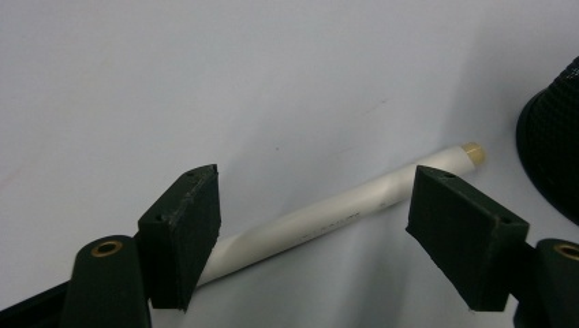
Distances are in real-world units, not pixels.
[INFO] point-to-point distance the spot at (108, 78)–the spot at (339, 53): 13.9 centimeters.
[INFO] depth reading for the spot at (108, 78): 17.9 centimeters.
[INFO] nearer the camera, the spot at (339, 53) or the spot at (352, 200): The spot at (352, 200).
[INFO] estimated 3D distance, the spot at (174, 135) to the spot at (376, 104): 10.5 centimeters.
[INFO] sensor-to-spot at (535, 62) distance: 15.3 centimeters.
